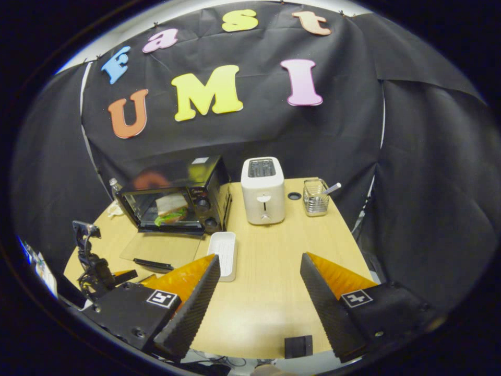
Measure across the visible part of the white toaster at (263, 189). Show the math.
Actual size ~ 11.6 cm
Edge pixels: (242, 191), (284, 189)
Size in the image = sqrt((284 - 242)**2 + (191 - 189)**2) = 42 px
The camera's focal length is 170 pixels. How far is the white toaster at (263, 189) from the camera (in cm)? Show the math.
Distance = focal length * actual size / size in the image = 170 * 11.6 / 42 = 47.0 cm
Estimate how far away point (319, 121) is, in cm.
69.0
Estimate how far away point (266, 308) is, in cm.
28.3
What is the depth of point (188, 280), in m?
0.095
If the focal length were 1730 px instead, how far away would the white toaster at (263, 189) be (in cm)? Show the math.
Distance = focal length * actual size / size in the image = 1730 * 11.6 / 42 = 477.8 cm
